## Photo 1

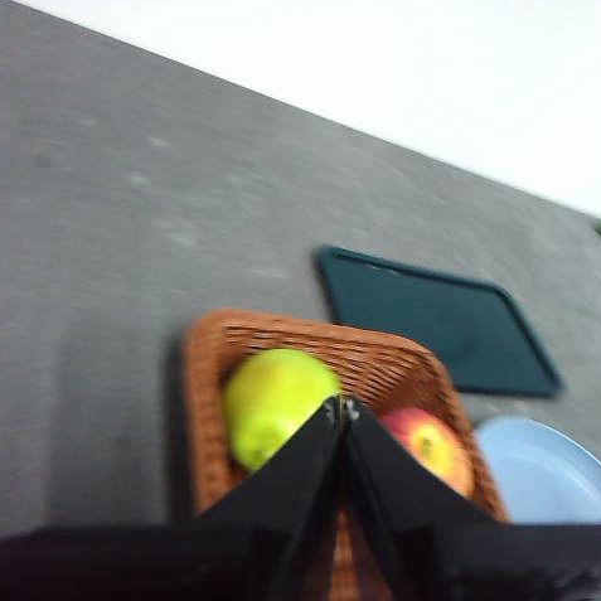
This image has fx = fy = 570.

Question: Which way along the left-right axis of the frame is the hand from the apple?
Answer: left

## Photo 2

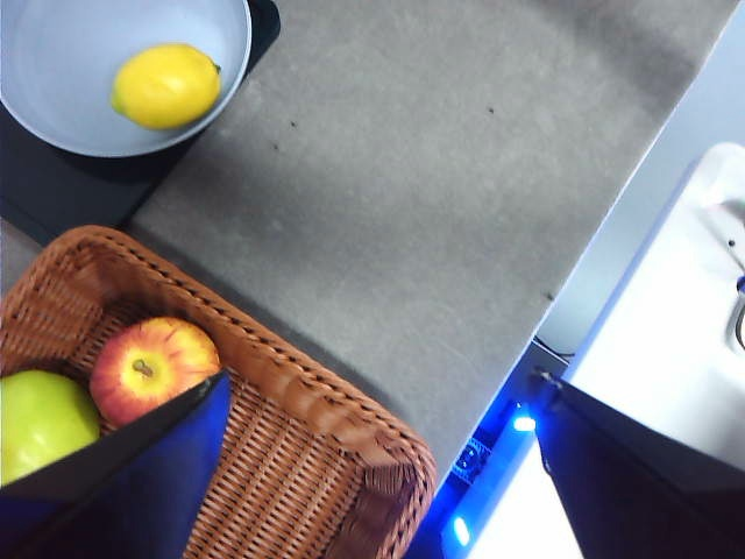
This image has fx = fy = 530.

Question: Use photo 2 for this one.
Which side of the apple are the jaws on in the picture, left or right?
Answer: right

